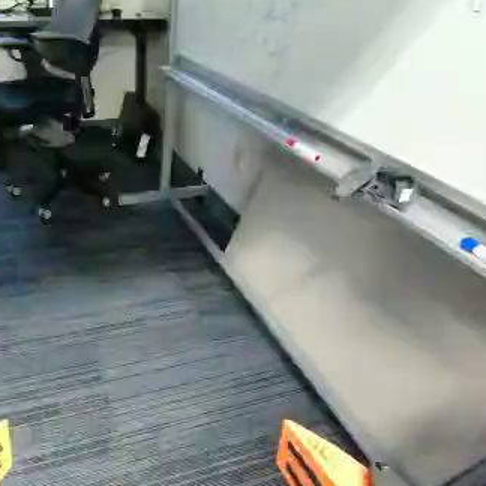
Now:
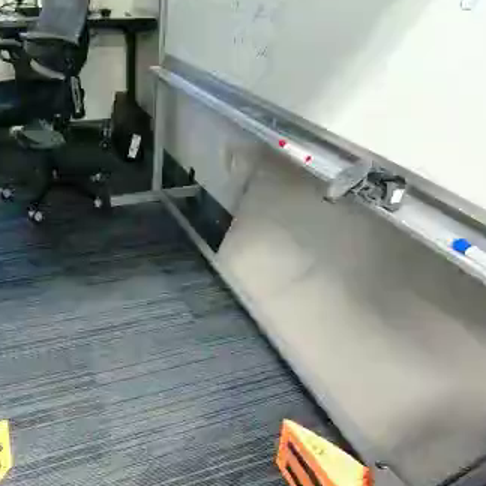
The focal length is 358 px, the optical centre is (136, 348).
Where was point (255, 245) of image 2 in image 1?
[263, 244]
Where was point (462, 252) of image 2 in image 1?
[470, 251]
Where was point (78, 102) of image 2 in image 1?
[88, 102]
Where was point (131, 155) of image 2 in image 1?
[139, 154]
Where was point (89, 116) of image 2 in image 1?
[98, 115]
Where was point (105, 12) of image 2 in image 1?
[116, 12]
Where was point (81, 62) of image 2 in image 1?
[92, 62]
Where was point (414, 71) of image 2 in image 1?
[424, 71]
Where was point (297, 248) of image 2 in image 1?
[305, 247]
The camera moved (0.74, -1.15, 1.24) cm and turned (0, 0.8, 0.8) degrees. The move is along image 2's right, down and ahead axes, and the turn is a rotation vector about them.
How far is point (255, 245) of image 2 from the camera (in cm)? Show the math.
In image 1: (263, 244)
Lens distortion: small
Corrected for the turn = (263, 244) rotated by (0, -0.8, -0.8) degrees = (256, 243)
Disparity in y = 243 - 245 = -2 px, too small to triangulate
Estimated depth: about 141.7 cm
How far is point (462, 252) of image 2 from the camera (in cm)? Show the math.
In image 1: (470, 251)
Lens distortion: too large to triangulate
Estimated depth: about 59.0 cm
